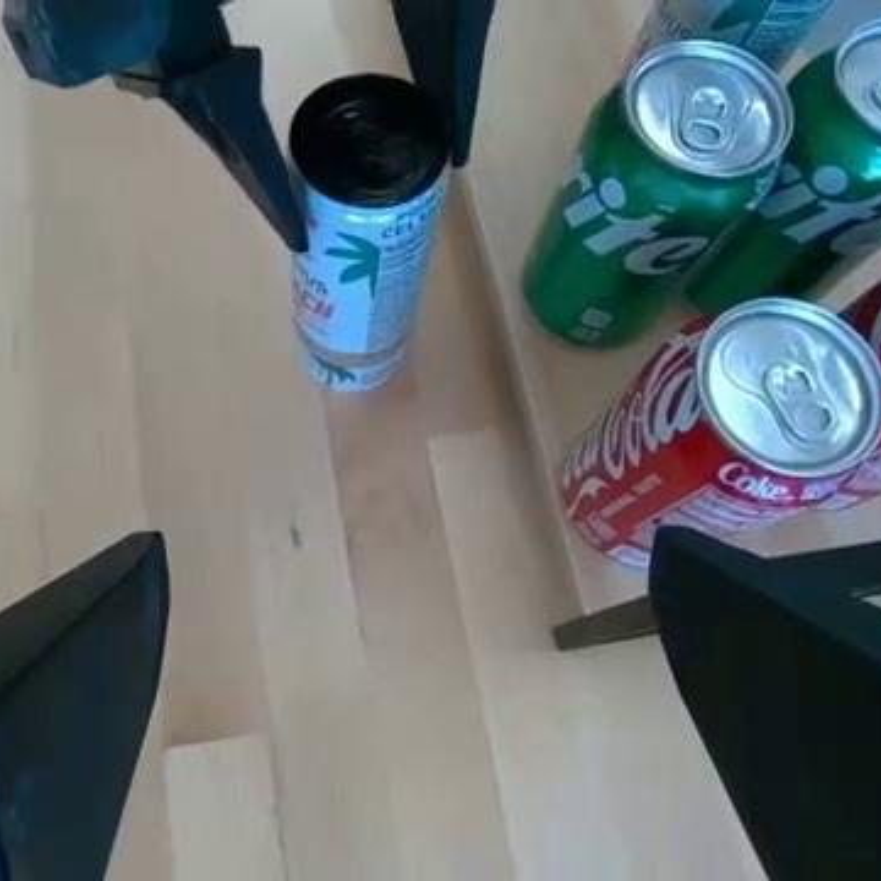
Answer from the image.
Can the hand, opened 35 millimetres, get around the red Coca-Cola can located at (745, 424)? No.
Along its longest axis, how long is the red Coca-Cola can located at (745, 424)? 120 millimetres.
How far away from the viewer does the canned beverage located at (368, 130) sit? 267 millimetres.
